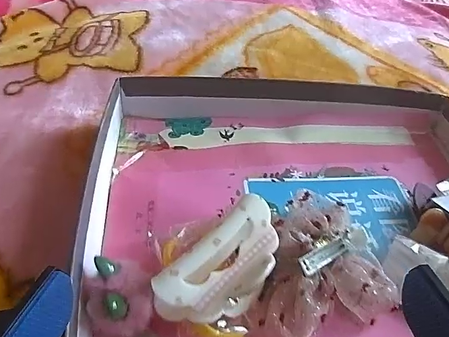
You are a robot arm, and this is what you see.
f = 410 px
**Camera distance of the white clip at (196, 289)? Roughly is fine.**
18 centimeters.

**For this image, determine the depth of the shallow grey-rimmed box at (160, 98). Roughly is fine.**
32 centimeters.

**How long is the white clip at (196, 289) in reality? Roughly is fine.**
7 centimeters.

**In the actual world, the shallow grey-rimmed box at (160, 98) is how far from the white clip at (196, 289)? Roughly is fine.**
18 centimeters.

